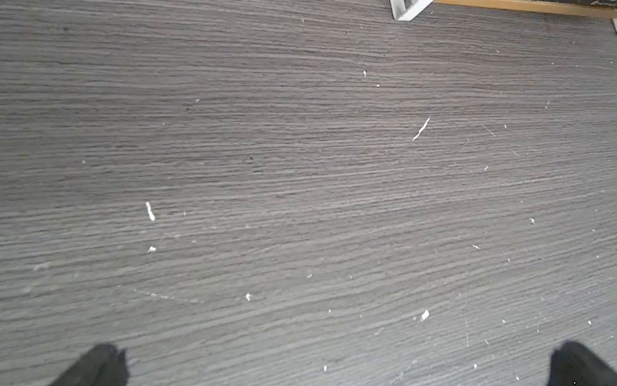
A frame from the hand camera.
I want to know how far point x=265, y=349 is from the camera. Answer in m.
Maybe 0.255 metres.
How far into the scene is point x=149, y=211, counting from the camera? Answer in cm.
24.2 centimetres from the camera.
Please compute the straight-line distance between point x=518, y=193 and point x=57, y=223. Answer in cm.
About 30.8 centimetres.
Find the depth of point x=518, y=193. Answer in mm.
Roughly 341 millimetres.
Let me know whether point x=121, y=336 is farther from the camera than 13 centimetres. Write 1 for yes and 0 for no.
1
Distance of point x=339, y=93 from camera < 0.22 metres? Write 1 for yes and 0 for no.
0
